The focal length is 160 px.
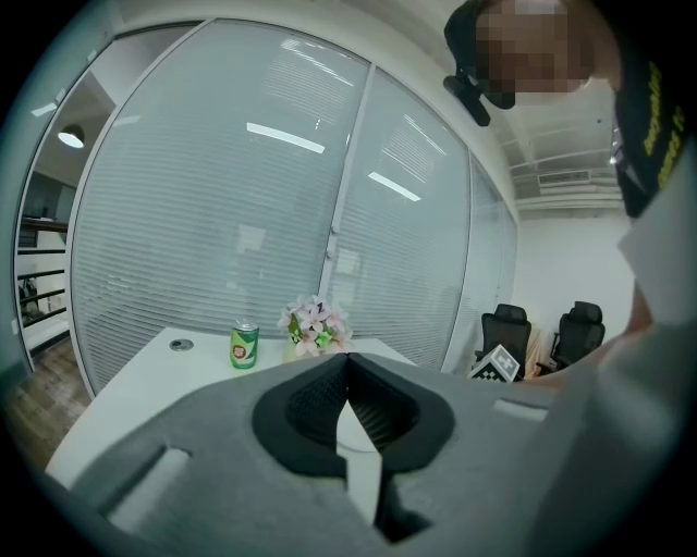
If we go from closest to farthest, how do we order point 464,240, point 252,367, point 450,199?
point 252,367, point 450,199, point 464,240

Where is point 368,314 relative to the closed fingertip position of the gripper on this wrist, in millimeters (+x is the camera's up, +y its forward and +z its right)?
(-129, 626, 85)

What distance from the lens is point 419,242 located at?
844 mm

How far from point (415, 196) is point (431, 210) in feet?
0.500

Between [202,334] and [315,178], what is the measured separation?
0.663 metres

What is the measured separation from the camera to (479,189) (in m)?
1.196

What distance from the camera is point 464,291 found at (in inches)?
44.92

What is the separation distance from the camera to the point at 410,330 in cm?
87.9

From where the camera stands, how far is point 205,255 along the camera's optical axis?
426 mm

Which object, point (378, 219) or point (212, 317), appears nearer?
point (212, 317)

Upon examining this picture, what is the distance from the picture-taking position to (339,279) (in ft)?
2.143

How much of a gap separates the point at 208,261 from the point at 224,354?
29.4 cm

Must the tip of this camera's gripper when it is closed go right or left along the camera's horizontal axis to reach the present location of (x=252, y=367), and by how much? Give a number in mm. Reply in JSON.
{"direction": "left", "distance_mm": 240}

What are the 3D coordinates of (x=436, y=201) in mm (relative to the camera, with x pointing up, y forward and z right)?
(451, 888, 537)

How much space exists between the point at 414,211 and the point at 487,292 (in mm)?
1353

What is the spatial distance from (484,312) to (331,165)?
1.918m

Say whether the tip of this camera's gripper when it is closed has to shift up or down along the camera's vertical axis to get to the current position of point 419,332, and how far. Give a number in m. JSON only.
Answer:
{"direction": "down", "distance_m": 0.296}

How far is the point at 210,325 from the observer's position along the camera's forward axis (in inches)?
17.58

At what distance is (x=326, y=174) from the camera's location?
0.583 m

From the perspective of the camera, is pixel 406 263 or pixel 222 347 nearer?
pixel 222 347

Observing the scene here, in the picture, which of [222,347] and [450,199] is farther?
[450,199]

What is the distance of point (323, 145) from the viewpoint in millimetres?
562

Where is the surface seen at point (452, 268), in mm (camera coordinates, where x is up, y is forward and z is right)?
(49, 1017, 713)

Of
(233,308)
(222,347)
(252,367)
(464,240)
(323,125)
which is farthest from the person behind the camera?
(464,240)

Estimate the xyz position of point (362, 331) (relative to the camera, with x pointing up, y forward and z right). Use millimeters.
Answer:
(-257, 727, 63)

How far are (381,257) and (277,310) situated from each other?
19.40 inches

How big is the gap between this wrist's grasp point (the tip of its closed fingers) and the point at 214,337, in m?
0.526
